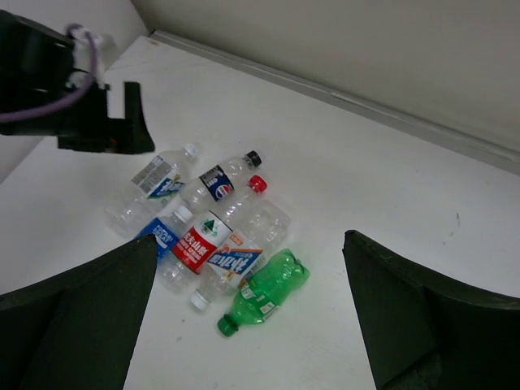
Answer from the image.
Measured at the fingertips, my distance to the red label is 37.4 cm.
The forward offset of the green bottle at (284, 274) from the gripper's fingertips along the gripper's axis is 13.6 cm.
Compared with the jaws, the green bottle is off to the right.
